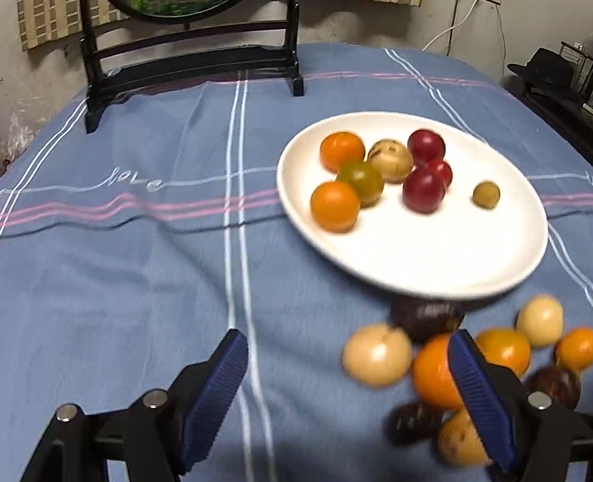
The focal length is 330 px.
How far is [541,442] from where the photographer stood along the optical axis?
4.7 cm

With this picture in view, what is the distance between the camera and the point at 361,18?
3.195 ft

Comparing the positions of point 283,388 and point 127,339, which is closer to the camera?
point 283,388

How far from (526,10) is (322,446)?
1.591 metres

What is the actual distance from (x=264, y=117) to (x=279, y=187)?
0.203 m

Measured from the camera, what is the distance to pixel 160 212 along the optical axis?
29.3cm

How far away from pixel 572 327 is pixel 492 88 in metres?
0.513

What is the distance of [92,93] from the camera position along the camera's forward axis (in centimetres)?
42.4

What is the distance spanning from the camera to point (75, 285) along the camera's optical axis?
9.16 inches

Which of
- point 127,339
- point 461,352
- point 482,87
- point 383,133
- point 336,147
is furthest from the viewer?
point 482,87

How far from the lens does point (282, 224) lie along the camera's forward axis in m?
0.278

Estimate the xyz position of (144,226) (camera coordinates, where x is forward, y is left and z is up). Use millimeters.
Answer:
(266, 132, 12)

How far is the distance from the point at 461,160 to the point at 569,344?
23.9 centimetres

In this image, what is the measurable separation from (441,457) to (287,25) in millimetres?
574

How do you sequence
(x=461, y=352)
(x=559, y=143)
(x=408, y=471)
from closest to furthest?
(x=461, y=352)
(x=408, y=471)
(x=559, y=143)

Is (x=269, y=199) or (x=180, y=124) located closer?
(x=269, y=199)

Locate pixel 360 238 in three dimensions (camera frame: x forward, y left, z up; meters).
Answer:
(0.265, -0.051, 0.002)

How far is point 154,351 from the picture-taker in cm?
20.0

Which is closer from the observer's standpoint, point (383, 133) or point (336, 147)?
point (336, 147)

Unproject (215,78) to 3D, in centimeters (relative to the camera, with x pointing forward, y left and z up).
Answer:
(52.3, 15.1, 28.2)

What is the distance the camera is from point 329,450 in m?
0.159

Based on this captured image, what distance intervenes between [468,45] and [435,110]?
3.143ft

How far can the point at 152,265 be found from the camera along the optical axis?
241mm
